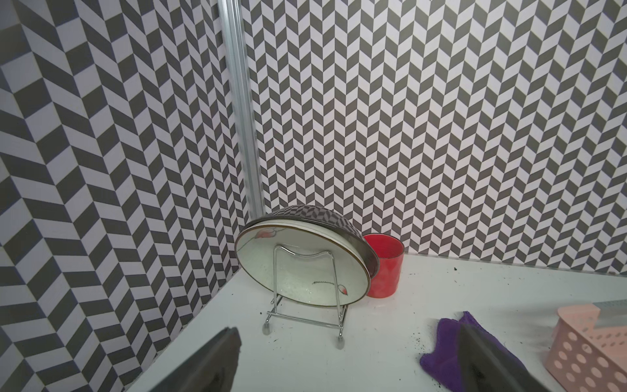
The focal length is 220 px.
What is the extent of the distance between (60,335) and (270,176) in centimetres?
40.7

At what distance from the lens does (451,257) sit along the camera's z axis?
0.533 metres

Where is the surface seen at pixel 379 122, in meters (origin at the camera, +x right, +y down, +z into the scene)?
(0.128, -0.156, 0.472)

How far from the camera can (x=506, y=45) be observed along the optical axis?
388mm

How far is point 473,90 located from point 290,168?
405 millimetres

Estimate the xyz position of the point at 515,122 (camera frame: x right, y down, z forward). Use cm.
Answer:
(37.7, -14.2, 42.3)

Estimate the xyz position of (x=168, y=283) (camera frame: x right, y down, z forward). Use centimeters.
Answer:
(-25.5, 13.1, 36.9)

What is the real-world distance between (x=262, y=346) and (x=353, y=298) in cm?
15.2

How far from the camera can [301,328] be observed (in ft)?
1.153

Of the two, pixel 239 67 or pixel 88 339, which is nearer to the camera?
pixel 88 339

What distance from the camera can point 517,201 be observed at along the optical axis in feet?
1.538

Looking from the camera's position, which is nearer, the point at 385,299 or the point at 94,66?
the point at 94,66

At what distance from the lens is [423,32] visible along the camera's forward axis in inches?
15.99

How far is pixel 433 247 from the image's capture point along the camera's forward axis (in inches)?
21.21

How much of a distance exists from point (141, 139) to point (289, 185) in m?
0.308

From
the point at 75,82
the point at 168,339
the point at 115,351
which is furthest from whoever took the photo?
the point at 168,339

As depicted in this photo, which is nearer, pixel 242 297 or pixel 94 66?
pixel 94 66

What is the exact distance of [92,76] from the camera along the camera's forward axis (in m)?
0.253

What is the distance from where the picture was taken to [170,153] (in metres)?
0.356

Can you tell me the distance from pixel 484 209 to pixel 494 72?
25.8 centimetres

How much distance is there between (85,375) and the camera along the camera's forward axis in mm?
264

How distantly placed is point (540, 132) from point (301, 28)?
19.73 inches

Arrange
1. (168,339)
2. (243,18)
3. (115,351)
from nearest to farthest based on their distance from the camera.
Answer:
1. (115,351)
2. (168,339)
3. (243,18)
